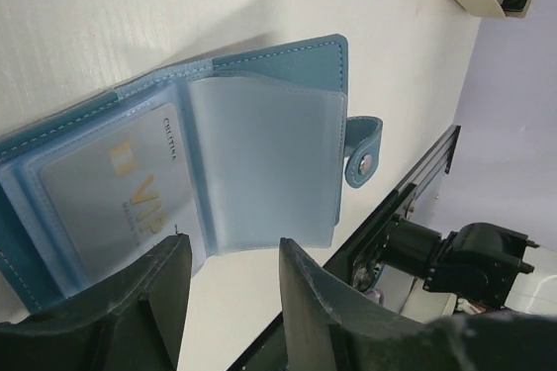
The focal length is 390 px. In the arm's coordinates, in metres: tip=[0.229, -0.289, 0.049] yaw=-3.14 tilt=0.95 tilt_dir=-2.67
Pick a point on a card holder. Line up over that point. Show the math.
Card holder: at (222, 150)
Spot straight below the gripper: (176, 212)
Offset right in the image ≈ 0.024 m
Offset up in the image ≈ 0.022 m
Image right, in the arm's axes = (cos(yaw), sin(yaw)) = (cos(-3.14), sin(-3.14)) = (-1.000, -0.002)
Image up, in the arm's axes = (-sin(yaw), cos(yaw)) = (0.002, -1.000)
Move = offset right * image right + offset up * image up = 0.024 * (-1.000, -0.002) + 0.022 * (0.002, -1.000) = (-0.024, -0.022) m
Goal = tip + move = (0.229, -0.289) + (-0.024, -0.022) = (0.205, -0.311) m
Length of the move = sqrt((-0.024)^2 + (-0.022)^2) = 0.033 m
Lined up already (within 0.02 m)? 0.033 >= 0.02, so no
